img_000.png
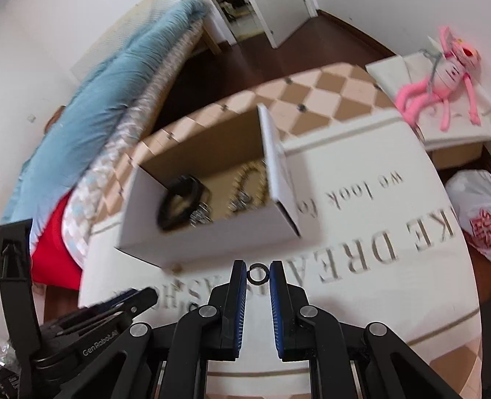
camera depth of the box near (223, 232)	7.2 in.
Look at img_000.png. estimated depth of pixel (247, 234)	7.4 in.
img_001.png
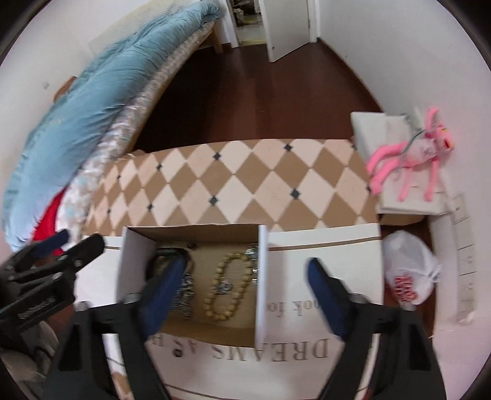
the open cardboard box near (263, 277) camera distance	6.4 in.
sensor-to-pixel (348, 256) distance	8.5 in.
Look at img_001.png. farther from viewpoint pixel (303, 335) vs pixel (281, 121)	Pixel (281, 121).
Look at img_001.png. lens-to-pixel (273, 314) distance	8.1 in.
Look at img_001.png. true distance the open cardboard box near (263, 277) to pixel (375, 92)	47.6 in.
